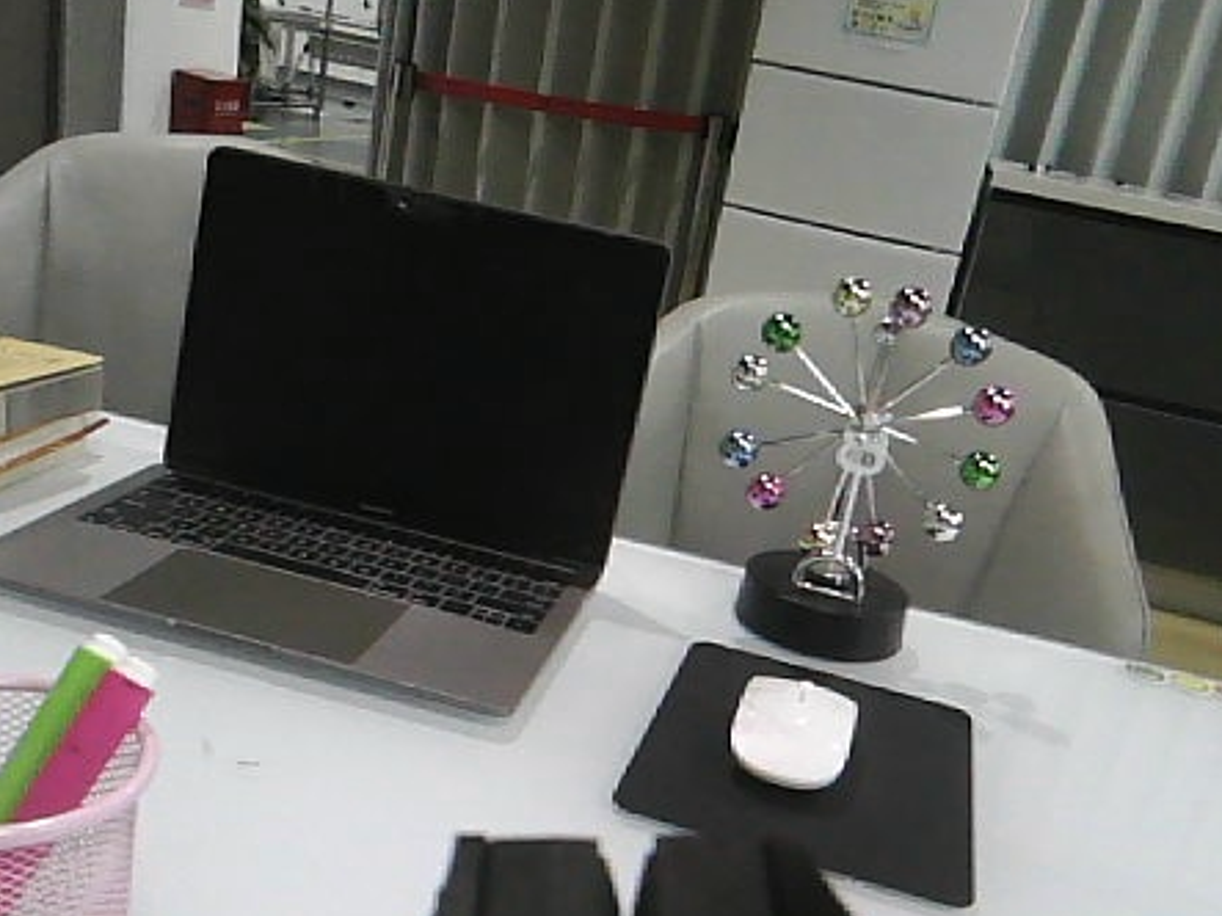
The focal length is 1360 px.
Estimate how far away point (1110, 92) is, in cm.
364.4
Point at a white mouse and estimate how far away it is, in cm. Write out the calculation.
Location: (793, 724)
Opposite edges: (734, 713), (849, 751)
Span in the image = sqrt((849 - 734)^2 + (751 - 713)^2) = 121 px
Physical span ≈ 5.8 cm
Distance from the camera = focal length * physical span / span in the image = 1360 * 5.8 / 121 = 65.2 cm
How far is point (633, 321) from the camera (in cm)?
81.6
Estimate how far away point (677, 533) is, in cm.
108.6
